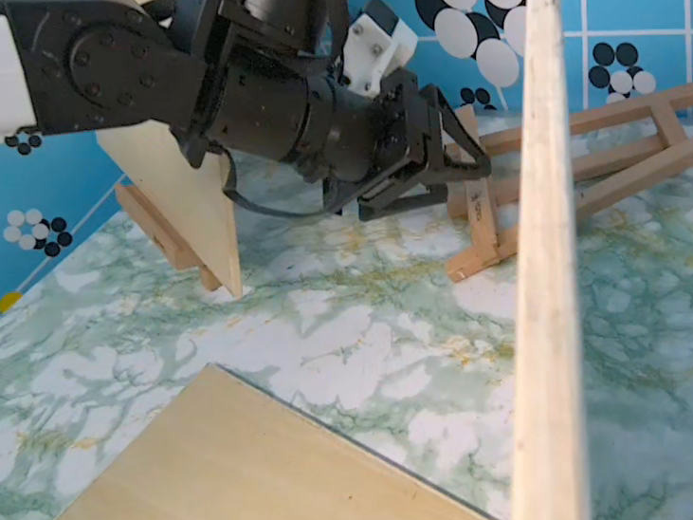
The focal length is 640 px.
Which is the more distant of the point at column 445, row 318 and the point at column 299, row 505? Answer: The point at column 445, row 318
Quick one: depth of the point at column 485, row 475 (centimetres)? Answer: Approximately 40.2 centimetres
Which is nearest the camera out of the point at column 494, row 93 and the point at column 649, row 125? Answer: The point at column 649, row 125
